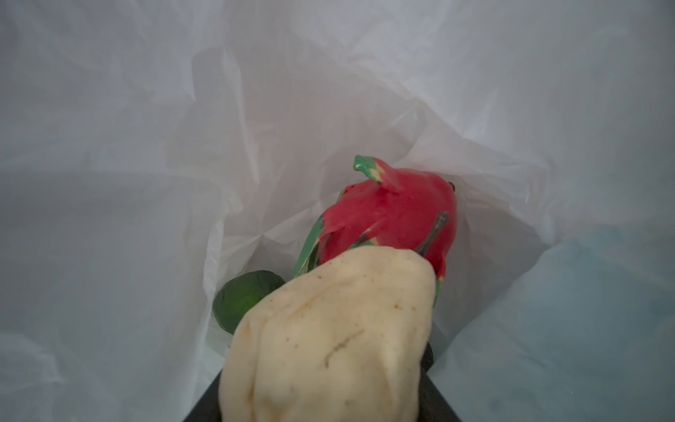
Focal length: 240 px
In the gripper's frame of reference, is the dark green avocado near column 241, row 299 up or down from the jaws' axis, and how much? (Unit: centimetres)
down: 8.4
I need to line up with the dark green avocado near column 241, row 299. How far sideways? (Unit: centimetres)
left: 8.4
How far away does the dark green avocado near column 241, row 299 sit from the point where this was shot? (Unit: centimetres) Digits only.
23.9
